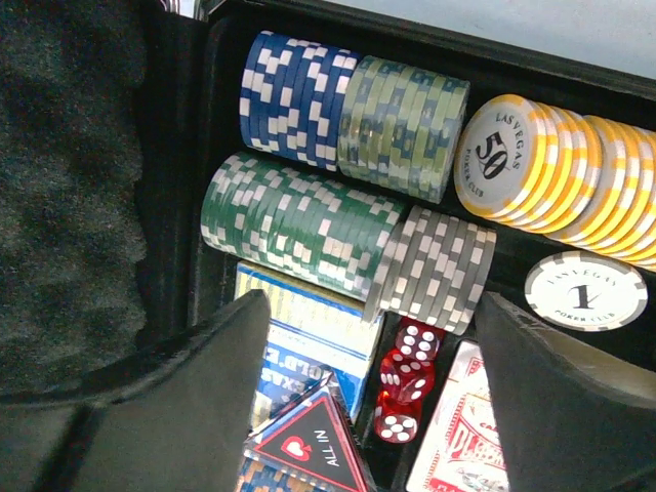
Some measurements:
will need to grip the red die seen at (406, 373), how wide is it 2.3 centimeters
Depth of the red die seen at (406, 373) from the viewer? 18.1 centimeters
